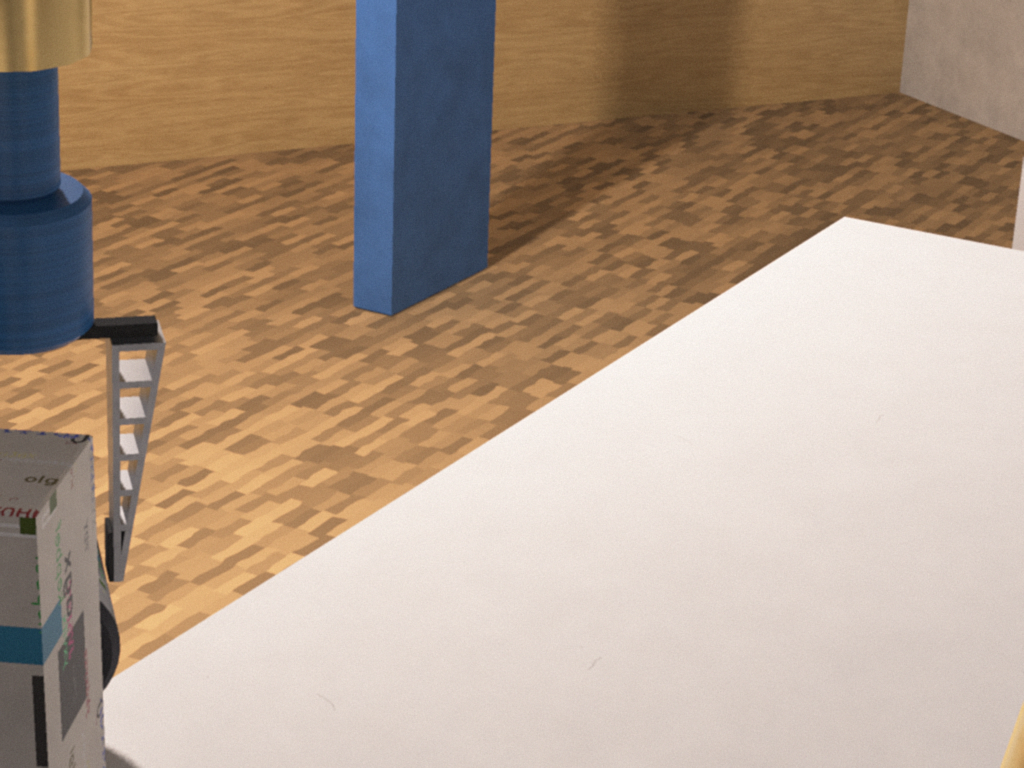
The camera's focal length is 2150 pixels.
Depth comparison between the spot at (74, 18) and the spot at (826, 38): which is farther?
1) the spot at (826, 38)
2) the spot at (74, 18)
1
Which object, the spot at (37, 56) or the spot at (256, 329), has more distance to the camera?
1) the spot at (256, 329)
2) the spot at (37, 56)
1
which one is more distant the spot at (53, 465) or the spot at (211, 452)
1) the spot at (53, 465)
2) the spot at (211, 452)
2
